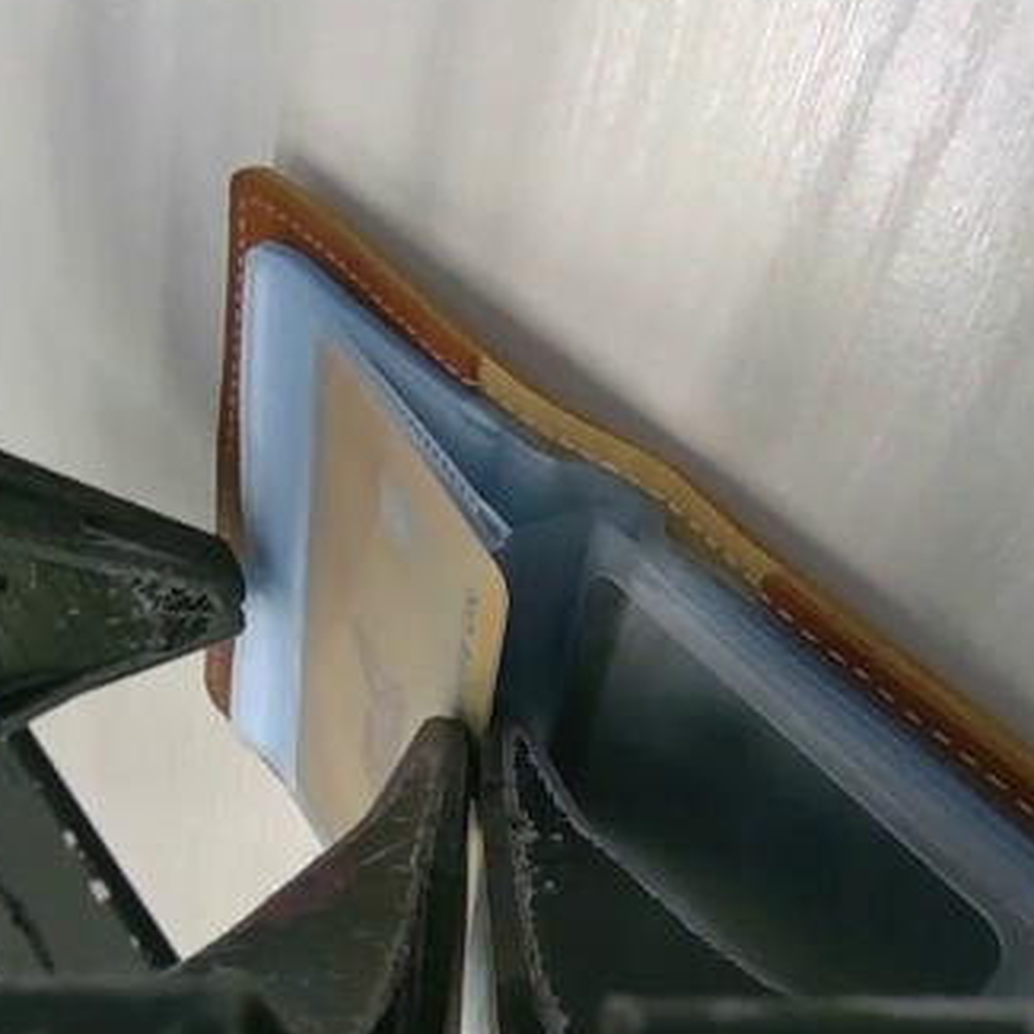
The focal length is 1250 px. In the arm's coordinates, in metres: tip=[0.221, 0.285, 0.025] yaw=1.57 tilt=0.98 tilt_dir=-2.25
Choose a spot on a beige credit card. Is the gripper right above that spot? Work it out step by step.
Beige credit card: at (402, 580)
Going straight down, the gripper lands at: (571, 709)
Error right in the picture: about -0.013 m
Error up in the picture: about 0.018 m
Picture right, in the arm's axes = (cos(yaw), sin(yaw)) = (cos(1.57), sin(1.57)) = (0.001, 1.000)
Picture up, in the arm's axes = (-sin(yaw), cos(yaw)) = (-1.000, 0.001)
Move = error right * picture right + error up * picture up = -0.013 * (0.001, 1.000) + 0.018 * (-1.000, 0.001) = (-0.018, -0.013) m
Target = tip + move = (0.221, 0.285) + (-0.018, -0.013) = (0.203, 0.272) m
Length of the move = sqrt((-0.018)^2 + (-0.013)^2) = 0.022 m
Lined up (within 0.02 m)? 0.022 >= 0.02, so no
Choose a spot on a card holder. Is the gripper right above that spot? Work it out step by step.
Card holder: at (841, 825)
Going straight down, the gripper lands at: (571, 709)
Error right in the picture: about 0.048 m
Error up in the picture: about 0.009 m, after correcting for the viewing angle (in raw pixels, the point is below the landing spot)
Picture right, in the arm's axes = (cos(yaw), sin(yaw)) = (cos(1.57), sin(1.57)) = (0.001, 1.000)
Picture up, in the arm's axes = (-sin(yaw), cos(yaw)) = (-1.000, 0.001)
Move = error right * picture right + error up * picture up = 0.048 * (0.001, 1.000) + 0.009 * (-1.000, 0.001) = (-0.009, 0.048) m
Target = tip + move = (0.221, 0.285) + (-0.009, 0.048) = (0.212, 0.333) m
Length of the move = sqrt((-0.009)^2 + 0.048^2) = 0.049 m
Lined up (within 0.02 m)? 0.049 >= 0.02, so no
